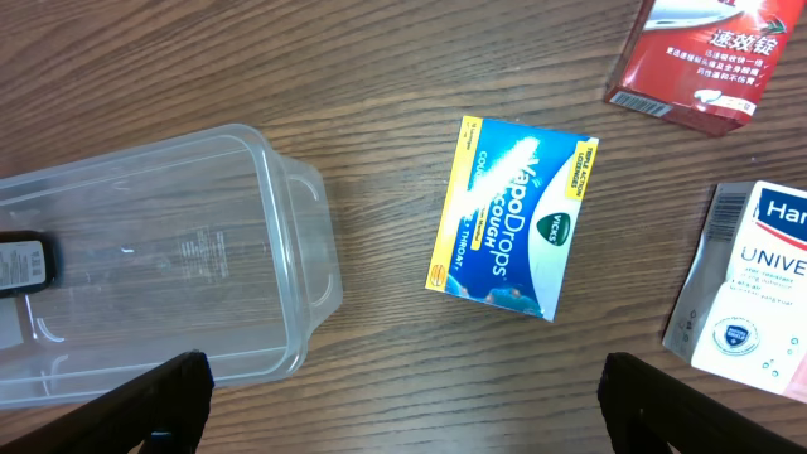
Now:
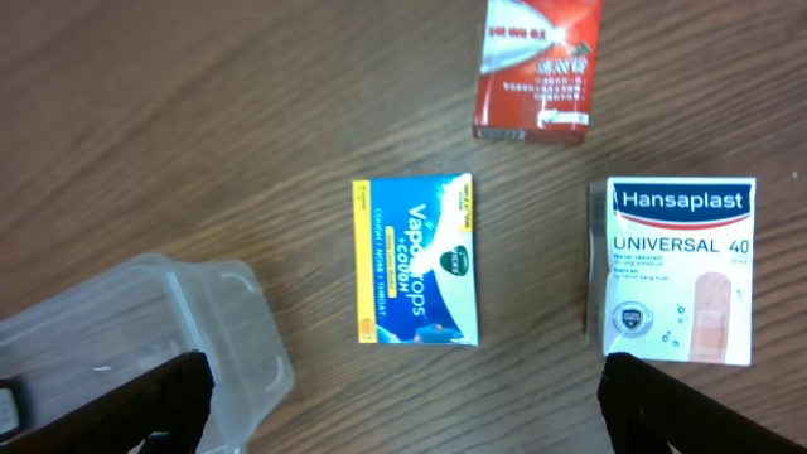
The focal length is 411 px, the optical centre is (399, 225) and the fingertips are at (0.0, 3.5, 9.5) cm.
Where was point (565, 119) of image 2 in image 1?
[727, 104]
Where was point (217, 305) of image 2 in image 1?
[293, 206]
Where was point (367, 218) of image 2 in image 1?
[469, 159]
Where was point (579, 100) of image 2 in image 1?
[751, 86]
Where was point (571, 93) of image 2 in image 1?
[745, 77]
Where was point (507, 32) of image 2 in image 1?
out of view
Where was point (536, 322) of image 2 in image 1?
[612, 312]
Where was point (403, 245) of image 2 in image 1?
[502, 198]
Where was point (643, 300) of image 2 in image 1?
[755, 320]
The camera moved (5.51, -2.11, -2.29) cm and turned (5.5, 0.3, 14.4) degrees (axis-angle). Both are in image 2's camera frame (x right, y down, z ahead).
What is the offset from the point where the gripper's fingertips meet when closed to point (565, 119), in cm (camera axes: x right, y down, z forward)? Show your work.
Same point in image 1: (727, 104)
Lens distortion: small
Corrected for the turn = (727, 104) rotated by (-5.5, -0.3, -14.4) degrees = (679, 72)
Disparity in x = 679 − 565 = 114 px
Pixels from centre = 679 − 399 = 280 px
Depth = (focal length × move right − pixels from centre × move ahead) ÷ disparity = (411 × 5.51 − 280 × (-2.29)) ÷ 114 = (2264.61 − (-641.2)) ÷ 114 = 2905.81 ÷ 114 = 25.5 cm
Right of the camera = (x − centre x) × depth ÷ focal length = (565 − 399) × 25.5 ÷ 411 = 10.3 cm
Down from the camera = (y − centre y) × depth ÷ focal length = (119 − 225) × 25.5 ÷ 411 = -6.6 cm
From the fingertips = (right, down, depth) − fingertips = (10.3, -6.6, 25.5) − (0.0, 3.5, 9.5) = (10.3, -10.1, 16.0) cm
Between the fingers? no
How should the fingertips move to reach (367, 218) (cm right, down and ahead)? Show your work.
Same point in image 1: (469, 159)
Lens distortion: small
Corrected for the turn = (469, 159) rotated by (-5.5, -0.3, -14.4) degrees = (452, 184)
Disparity in x = 452 − 367 = 85 px
Pixels from centre = 452 − 399 = 53 px
Depth = (focal length × move right − pixels from centre × move ahead) ÷ disparity = (411 × 5.51 − 53 × (-2.29)) ÷ 85 = (2264.61 − (-121.37)) ÷ 85 = 2385.98 ÷ 85 = 28.1 cm
Right of the camera = (x − centre x) × depth ÷ focal length = (367 − 399) × 28.1 ÷ 411 = -2.2 cm
Down from the camera = (y − centre y) × depth ÷ focal length = (218 − 225) × 28.1 ÷ 411 = -0.5 cm
From the fingertips = (right, down, depth) − fingertips = (-2.2, -0.5, 28.1) − (0.0, 3.5, 9.5) = (-2.2, -4.0, 18.6) cm
Between the fingers? no
